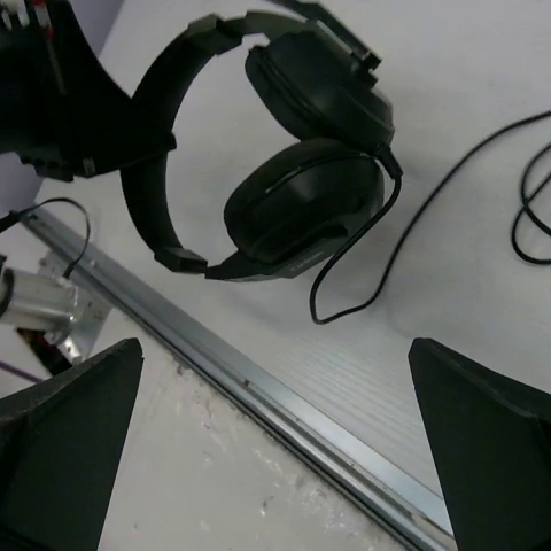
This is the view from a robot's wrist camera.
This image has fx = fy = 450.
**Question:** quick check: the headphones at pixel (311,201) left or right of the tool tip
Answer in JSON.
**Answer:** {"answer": "right"}

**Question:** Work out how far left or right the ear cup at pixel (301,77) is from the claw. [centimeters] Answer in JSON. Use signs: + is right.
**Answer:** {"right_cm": 1.4}

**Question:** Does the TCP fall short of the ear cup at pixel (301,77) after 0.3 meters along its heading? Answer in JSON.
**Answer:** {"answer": false}

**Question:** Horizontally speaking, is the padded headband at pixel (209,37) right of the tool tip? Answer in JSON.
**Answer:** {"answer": false}

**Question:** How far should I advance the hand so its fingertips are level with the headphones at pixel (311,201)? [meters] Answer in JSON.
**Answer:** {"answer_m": 0.092}

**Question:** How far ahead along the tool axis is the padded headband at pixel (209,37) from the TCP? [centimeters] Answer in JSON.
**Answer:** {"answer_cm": 22.8}

